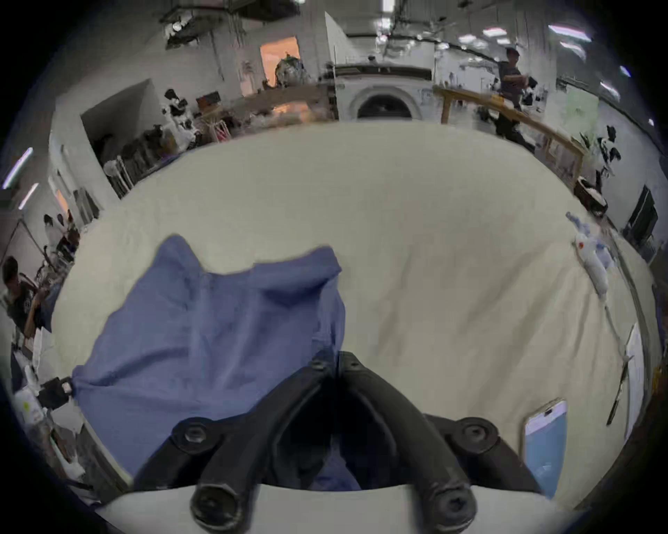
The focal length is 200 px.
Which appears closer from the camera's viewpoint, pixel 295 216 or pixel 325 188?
pixel 295 216

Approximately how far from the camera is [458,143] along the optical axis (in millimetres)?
457

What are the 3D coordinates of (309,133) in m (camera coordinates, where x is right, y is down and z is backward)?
(-0.085, -0.462, -0.582)

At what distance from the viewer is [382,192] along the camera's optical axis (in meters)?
0.307

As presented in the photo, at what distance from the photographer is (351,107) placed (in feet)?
3.206

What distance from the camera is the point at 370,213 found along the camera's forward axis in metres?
0.276

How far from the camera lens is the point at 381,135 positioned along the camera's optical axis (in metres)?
0.500

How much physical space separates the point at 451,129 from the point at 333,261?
775 mm

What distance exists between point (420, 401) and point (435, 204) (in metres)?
0.272

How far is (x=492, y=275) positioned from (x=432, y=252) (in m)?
0.084

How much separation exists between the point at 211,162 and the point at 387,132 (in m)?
0.616

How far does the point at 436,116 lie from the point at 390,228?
1.296 m

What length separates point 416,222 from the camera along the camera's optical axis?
0.842 feet

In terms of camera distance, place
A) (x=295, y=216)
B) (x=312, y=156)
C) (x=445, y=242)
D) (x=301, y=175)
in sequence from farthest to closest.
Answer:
(x=312, y=156), (x=301, y=175), (x=295, y=216), (x=445, y=242)

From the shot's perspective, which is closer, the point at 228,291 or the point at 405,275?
the point at 405,275

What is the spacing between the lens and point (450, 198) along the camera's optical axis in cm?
28.4

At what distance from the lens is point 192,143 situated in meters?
2.481

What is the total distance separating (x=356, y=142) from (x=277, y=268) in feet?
1.429

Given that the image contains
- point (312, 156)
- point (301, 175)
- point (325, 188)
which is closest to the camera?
point (325, 188)

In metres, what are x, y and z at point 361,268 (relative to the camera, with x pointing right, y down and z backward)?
(0.030, 0.002, -0.216)

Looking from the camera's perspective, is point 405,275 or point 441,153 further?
point 441,153

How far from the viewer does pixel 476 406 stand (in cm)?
11.8

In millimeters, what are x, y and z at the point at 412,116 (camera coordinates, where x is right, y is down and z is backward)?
(502, -958, -954)
